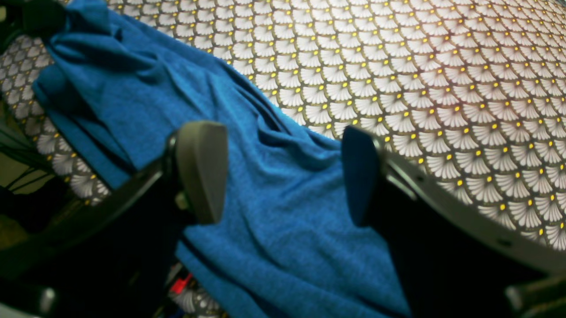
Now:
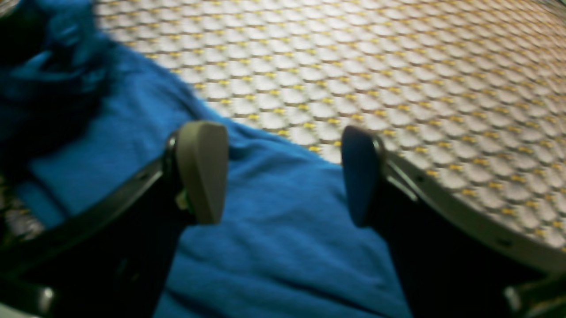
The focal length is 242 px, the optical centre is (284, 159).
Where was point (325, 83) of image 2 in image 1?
[396, 78]
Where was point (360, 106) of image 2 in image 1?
[436, 101]
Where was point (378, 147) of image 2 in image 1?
on the gripper
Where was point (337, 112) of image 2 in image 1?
[411, 106]
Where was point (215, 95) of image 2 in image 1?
[285, 83]
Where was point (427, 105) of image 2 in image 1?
[507, 105]
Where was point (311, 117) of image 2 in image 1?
[382, 110]
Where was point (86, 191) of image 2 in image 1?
hidden
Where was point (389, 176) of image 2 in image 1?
on the gripper
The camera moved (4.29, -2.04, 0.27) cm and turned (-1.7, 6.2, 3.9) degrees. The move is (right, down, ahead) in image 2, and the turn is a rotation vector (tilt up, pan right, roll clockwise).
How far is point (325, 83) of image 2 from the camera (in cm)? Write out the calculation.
In image 1: (396, 78)
Lens distortion: small
Corrected for the turn = (396, 78) rotated by (1.7, -6.2, -3.9) degrees = (361, 67)
Parallax in x = 361 - 325 = 36 px
Pixels from centre = 361 - 284 = 77 px
Depth = (focal length * move right - pixels from centre * move ahead) / parallax = (242 * 4.29 - 77 * 0.27) / 36 = (1038.18 - 20.79) / 36 = 1017.39 / 36 = 28.3 cm
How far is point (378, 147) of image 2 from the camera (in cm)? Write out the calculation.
In image 1: it moves with the camera, so can't triangulate
Estimated depth: about 8.1 cm
